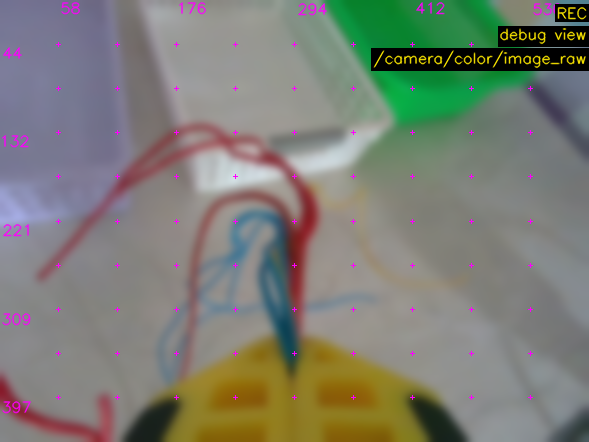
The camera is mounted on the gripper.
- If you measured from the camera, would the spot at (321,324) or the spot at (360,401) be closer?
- the spot at (360,401)
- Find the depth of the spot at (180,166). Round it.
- 0.37 m
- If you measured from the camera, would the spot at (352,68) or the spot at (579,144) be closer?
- the spot at (352,68)
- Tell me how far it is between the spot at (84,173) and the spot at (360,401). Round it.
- 0.25 m
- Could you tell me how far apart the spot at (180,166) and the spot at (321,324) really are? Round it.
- 0.21 m
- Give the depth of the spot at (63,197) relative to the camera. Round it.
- 0.28 m
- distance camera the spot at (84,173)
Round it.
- 0.25 m
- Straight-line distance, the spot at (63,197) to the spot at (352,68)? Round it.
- 0.31 m
